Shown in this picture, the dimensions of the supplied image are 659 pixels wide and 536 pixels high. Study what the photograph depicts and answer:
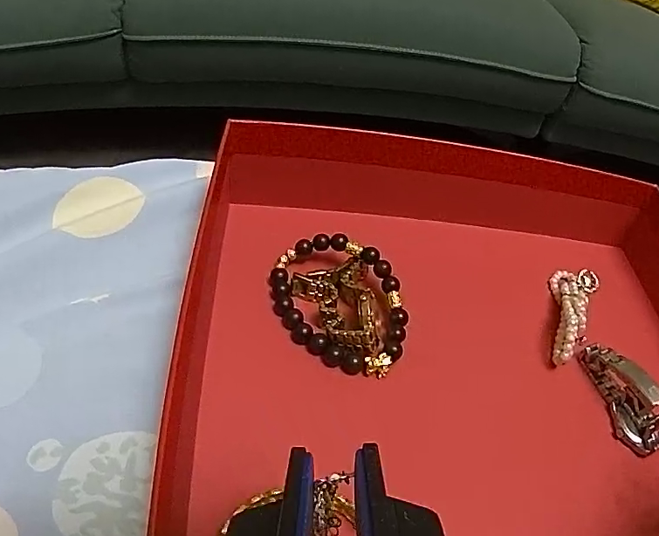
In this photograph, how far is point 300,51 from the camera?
727 mm

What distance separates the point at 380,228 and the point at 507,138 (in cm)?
80.8

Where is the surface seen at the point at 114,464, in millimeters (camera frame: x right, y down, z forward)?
(-75, 67, 169)

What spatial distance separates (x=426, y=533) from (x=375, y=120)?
0.974m

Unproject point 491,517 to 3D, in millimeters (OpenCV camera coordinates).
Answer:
(58, 87, 171)

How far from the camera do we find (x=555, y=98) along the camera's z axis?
817 mm

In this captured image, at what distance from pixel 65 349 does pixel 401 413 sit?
13.7 centimetres

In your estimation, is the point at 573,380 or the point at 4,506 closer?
the point at 4,506

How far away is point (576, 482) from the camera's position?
185 mm

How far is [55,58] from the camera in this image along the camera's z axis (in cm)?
68.9

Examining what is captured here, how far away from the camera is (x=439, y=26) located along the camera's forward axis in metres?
0.732

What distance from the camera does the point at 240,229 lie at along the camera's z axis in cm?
26.2

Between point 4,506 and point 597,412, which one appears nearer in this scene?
point 4,506

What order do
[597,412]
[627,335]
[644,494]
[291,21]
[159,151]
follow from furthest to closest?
[159,151] → [291,21] → [627,335] → [597,412] → [644,494]

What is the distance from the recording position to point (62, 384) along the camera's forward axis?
188mm

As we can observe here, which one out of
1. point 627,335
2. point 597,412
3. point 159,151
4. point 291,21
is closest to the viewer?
point 597,412

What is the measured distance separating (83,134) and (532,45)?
2.856 ft

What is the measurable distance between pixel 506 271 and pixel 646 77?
762 millimetres

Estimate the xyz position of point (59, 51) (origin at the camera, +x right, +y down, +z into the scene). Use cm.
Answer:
(-39.3, -32.9, 68.4)

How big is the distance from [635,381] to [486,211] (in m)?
0.123

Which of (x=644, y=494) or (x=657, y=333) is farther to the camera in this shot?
(x=657, y=333)

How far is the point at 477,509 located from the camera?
17.4 cm

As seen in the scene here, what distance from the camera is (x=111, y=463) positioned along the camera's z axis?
169 millimetres
